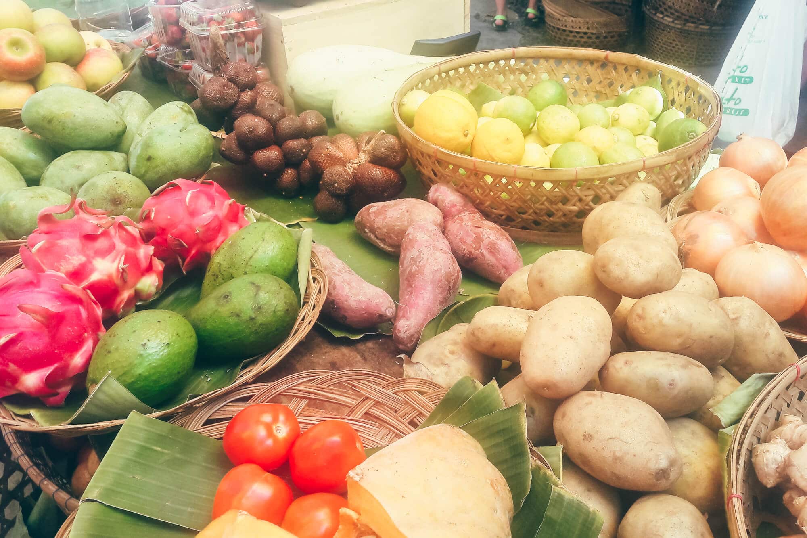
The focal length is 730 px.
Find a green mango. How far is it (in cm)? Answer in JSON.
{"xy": [72, 118], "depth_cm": 82.1}
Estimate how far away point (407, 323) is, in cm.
72.8
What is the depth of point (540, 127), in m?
0.911
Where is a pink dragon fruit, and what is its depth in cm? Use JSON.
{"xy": [95, 255], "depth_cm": 63.5}
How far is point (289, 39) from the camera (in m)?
1.156
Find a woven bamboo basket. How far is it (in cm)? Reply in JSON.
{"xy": [559, 187], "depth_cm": 78.6}
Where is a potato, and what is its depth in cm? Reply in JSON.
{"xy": [617, 440], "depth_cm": 52.4}
